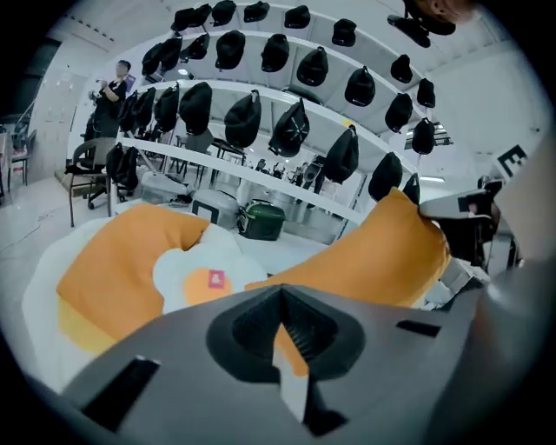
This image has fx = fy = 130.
### Is the spot at pixel (268, 115) more distant from the camera than 1 metre?
no

### Farther one, the spot at pixel (202, 300) or the spot at pixel (393, 179)?
the spot at pixel (393, 179)

### What distance is the spot at pixel (201, 236) from the camera at? In m, please.
0.505 metres

### At what distance from the camera does the spot at pixel (257, 228) appear? In m, please.
0.896 metres

### which is nearer, the spot at pixel (376, 147) or the spot at pixel (220, 257)
the spot at pixel (220, 257)

### I'd like to know the distance between the spot at pixel (201, 236) and the spot at pixel (257, 228). In m, please.
0.431 metres

